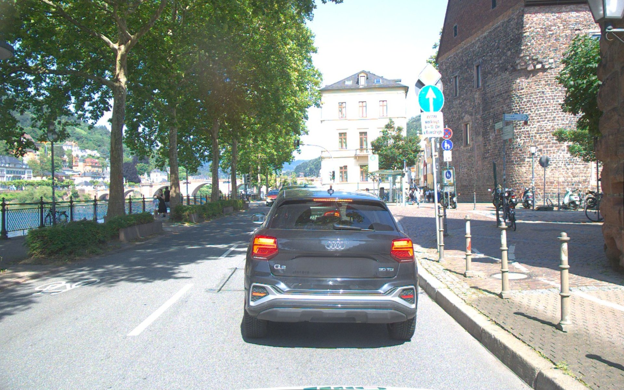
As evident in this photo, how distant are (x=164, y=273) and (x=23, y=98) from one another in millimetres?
15736

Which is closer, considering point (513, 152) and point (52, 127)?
point (52, 127)

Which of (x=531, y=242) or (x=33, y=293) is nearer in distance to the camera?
(x=33, y=293)

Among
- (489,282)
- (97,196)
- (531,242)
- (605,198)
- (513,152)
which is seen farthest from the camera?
(513,152)

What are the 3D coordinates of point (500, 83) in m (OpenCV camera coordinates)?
(14.78, -8.32, 42.17)

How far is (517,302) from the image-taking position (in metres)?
6.28

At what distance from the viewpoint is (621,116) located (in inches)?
291

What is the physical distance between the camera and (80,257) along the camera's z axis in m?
12.9

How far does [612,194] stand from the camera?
7848mm

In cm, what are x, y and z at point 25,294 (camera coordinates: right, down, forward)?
(-480, 161, 864)

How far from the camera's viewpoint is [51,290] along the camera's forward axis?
875 centimetres

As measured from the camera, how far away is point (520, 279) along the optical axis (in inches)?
299

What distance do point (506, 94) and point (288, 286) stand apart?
40.4 metres

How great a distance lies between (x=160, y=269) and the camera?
10392 mm

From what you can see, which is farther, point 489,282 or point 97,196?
point 97,196

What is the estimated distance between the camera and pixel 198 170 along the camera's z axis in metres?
49.0

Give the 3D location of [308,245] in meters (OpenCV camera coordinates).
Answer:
(-0.08, 0.46, 4.80)

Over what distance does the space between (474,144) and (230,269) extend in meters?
41.0

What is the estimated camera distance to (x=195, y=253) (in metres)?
13.1

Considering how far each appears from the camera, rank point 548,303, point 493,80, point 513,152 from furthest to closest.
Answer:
point 493,80 → point 513,152 → point 548,303

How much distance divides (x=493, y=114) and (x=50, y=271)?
39.1 meters

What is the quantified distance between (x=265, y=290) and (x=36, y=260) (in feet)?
30.1

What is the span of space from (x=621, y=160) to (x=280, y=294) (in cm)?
549
